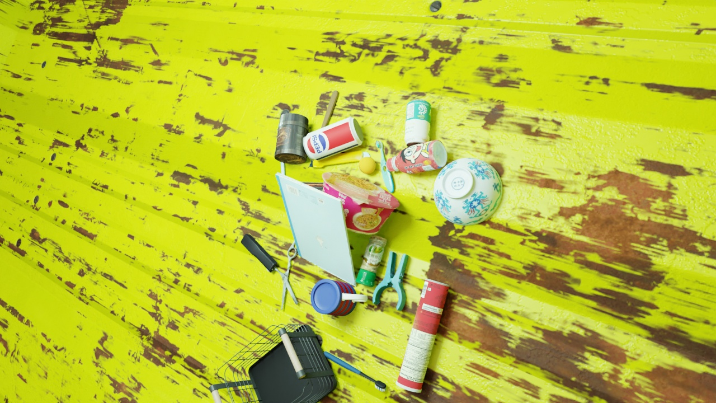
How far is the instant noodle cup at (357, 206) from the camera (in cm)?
111.1
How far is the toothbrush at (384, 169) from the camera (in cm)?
117.7
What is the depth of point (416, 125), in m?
1.111
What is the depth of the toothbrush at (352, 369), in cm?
109.4
